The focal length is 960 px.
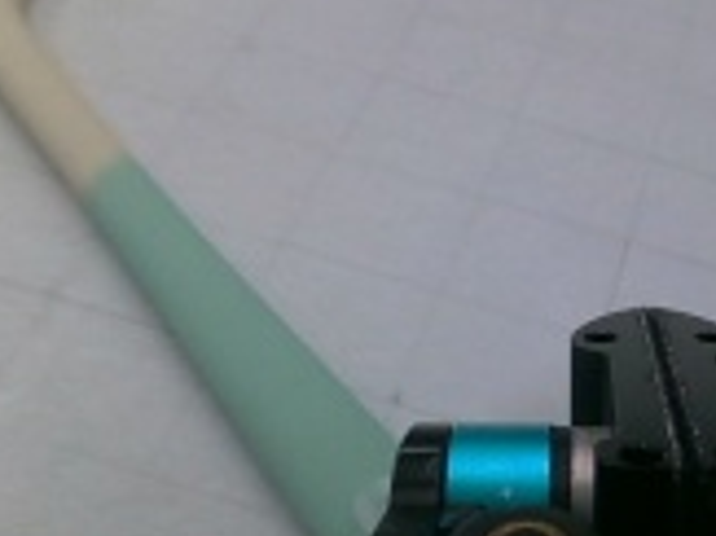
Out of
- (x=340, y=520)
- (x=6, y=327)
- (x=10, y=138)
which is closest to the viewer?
(x=340, y=520)

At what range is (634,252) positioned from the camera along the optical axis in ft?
0.476

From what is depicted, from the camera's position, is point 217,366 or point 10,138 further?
point 10,138

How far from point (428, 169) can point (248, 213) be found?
0.029 meters

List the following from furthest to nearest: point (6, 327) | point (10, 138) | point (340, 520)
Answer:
point (10, 138) > point (6, 327) > point (340, 520)

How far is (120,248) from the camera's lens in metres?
0.143

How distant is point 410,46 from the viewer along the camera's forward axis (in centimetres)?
17.6

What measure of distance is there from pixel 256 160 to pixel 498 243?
0.040 m

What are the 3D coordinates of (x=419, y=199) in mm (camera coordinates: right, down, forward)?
(10, -11, 152)

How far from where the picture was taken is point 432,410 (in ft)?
0.420

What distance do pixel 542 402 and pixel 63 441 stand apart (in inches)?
2.39

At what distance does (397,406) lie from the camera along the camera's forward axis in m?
0.128

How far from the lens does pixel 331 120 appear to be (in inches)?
6.41

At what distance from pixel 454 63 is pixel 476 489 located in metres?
0.108

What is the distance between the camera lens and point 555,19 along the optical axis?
0.596 feet

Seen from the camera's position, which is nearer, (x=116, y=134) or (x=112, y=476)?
(x=112, y=476)

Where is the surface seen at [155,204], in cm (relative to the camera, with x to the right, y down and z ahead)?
(-2.8, -0.9, 14.7)

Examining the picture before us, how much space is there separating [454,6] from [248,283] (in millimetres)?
74

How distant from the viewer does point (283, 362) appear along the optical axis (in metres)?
0.128

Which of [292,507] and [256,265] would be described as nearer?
[292,507]

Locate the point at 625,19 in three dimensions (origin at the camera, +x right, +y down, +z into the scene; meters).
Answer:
(0.052, -0.048, 0.182)

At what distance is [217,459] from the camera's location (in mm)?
124

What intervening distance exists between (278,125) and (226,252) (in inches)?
1.08
